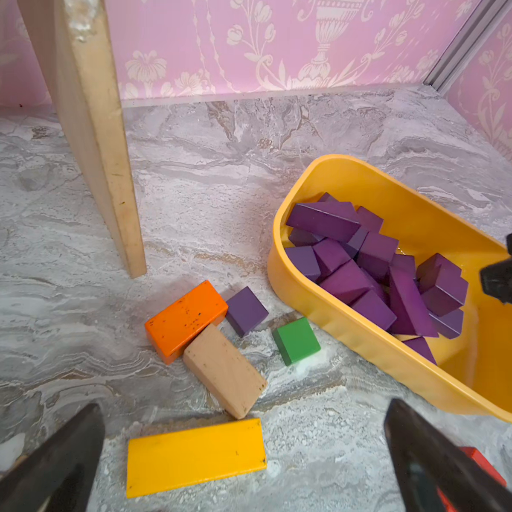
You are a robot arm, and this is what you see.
The purple cube near (246,311), the yellow block near (196,456): which is nearer to the fingertips? The yellow block.
For the bin near (504,377), what's the left/right correction for the gripper, in meters? No need to be exact. Right 0.22 m.
Along the approach vector, what's the offset from the TCP to the bin near (504,377), in meters? No need to be exact. About 0.11 m.
